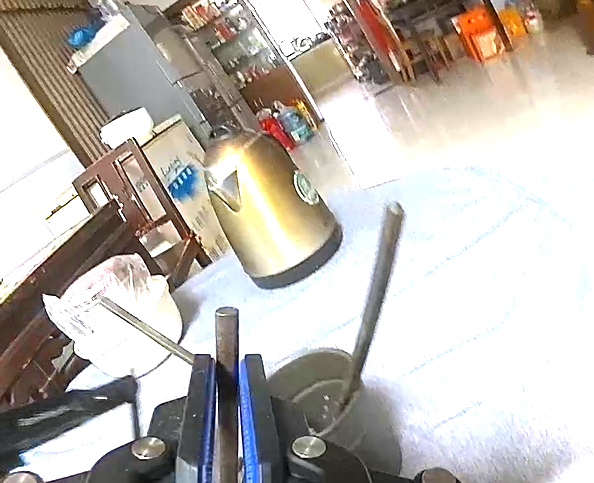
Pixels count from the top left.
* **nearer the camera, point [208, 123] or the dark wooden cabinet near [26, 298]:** dark wooden cabinet near [26, 298]
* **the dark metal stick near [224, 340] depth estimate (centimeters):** 12.9
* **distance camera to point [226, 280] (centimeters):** 73.0
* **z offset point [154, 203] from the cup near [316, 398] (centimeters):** 144.9
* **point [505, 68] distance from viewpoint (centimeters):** 298.4
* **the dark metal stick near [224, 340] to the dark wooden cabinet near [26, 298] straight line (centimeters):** 73.6
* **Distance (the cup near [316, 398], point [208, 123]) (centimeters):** 284.7
